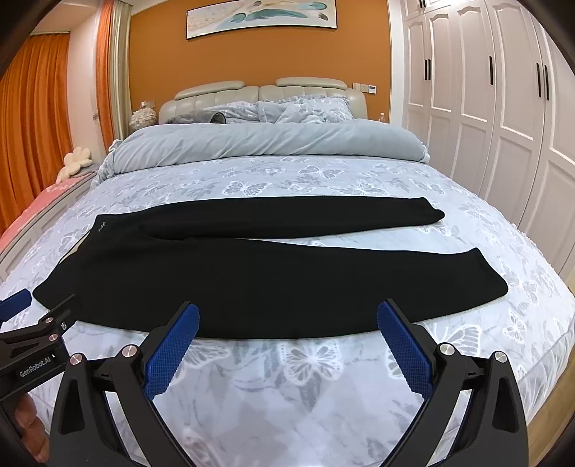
Q1. Where along the depth axis is the spot at pixel x=399, y=70, counting from the camera in centimeters?
A1. approx. 160.1 cm

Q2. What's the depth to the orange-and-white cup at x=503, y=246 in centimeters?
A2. I don't see the orange-and-white cup anywhere in the frame.

Q3. Give a pixel on the black pants, and its distance along the optical axis in centimeters.
A3. x=251, y=283, 29.2 cm

Q4. What distance is there between the spot at pixel x=317, y=75 and the spot at pixel x=219, y=58 in centimeters?
A4. approx. 94.4 cm

